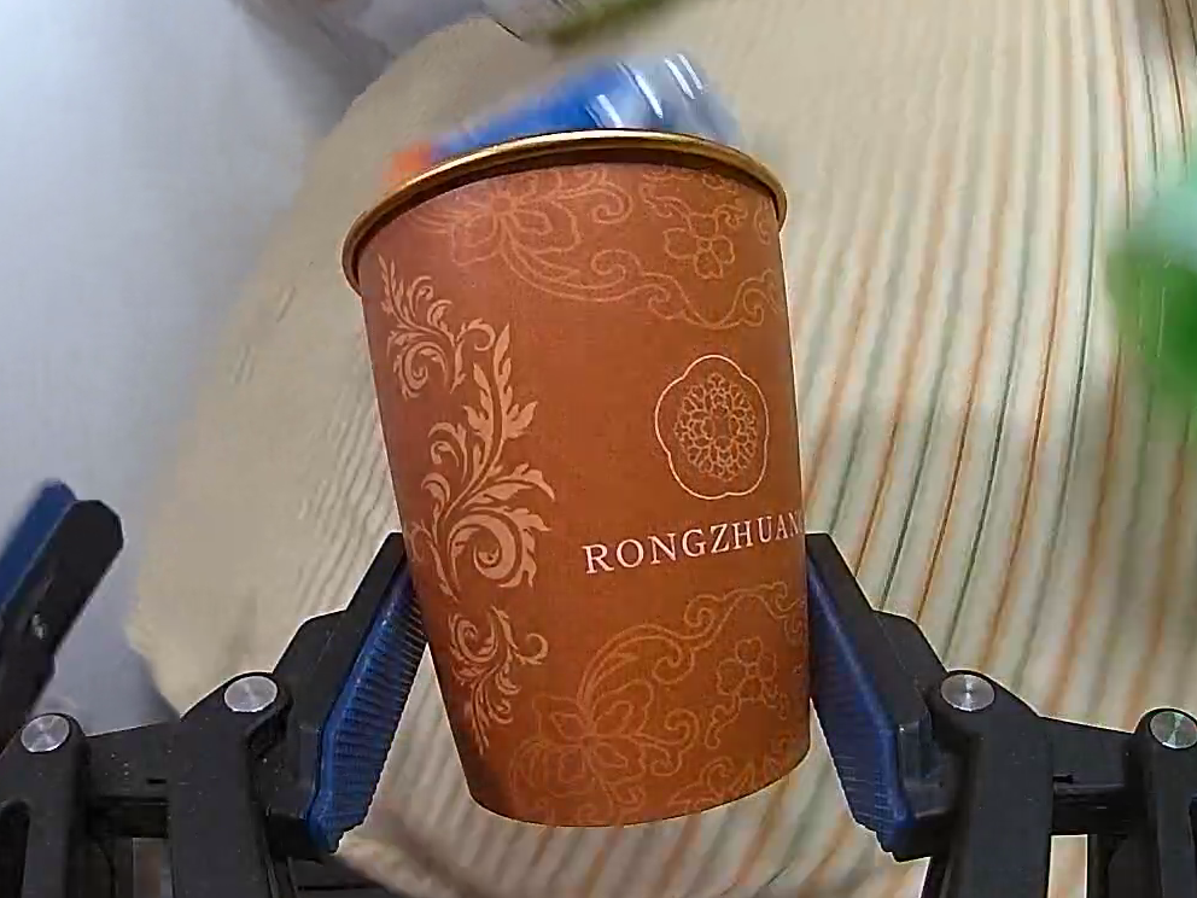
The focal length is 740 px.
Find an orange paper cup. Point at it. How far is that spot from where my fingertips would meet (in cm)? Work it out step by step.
Where the fingertips would meet: pixel (615, 559), depth ≈ 12.9 cm
Orange paper cup: pixel (594, 470), depth ≈ 8.4 cm
Ahead = object depth − fingertip depth = 8.4 − 12.9 = -4.5 cm
Right of the fingertips ≈ -0.3 cm
Down from the fingertips ≈ -2.3 cm
Total distance = √(ahead² + right² + down²) = √((-4.5)² + (-0.3)² + (-2.3)²) = 5.1 cm
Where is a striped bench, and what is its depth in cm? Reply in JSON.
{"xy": [986, 326], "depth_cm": 17.6}
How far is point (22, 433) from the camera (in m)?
0.397
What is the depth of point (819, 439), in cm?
19.1
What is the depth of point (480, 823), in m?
0.189
